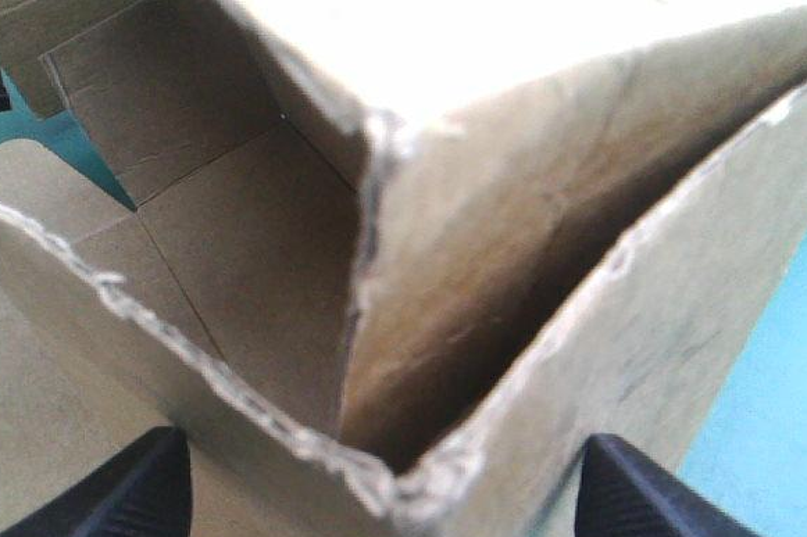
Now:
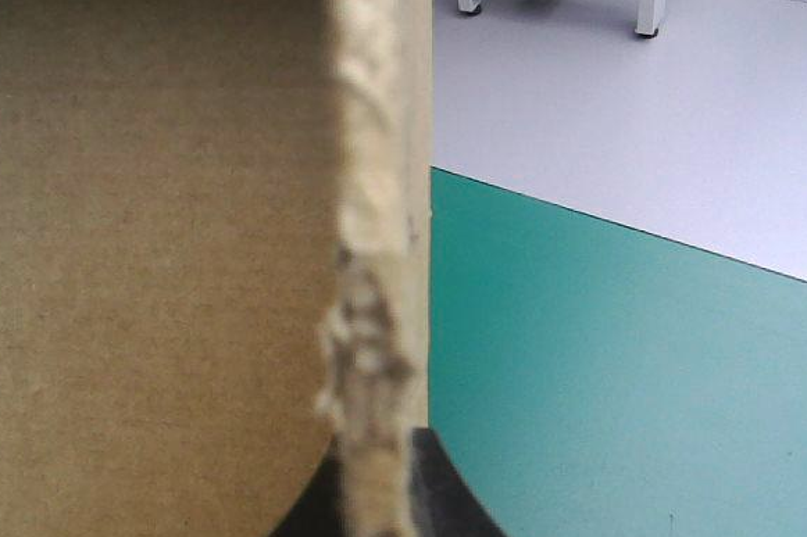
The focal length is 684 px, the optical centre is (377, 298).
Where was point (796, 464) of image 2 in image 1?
out of view
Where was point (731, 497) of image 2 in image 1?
out of view
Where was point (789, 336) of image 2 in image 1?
out of view
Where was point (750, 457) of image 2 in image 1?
out of view
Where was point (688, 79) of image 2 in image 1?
out of view
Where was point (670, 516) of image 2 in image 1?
out of view
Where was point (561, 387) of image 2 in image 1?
out of view
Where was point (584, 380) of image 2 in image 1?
out of view
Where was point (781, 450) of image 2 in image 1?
out of view
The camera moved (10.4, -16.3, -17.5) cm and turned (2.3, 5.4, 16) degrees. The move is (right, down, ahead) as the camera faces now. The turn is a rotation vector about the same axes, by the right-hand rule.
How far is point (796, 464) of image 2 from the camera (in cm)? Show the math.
In image 1: out of view, so can't triangulate
Depth by eye ≈ 43.8 cm
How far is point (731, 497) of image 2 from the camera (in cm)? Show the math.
In image 1: out of view, so can't triangulate
Depth by eye ≈ 43.5 cm
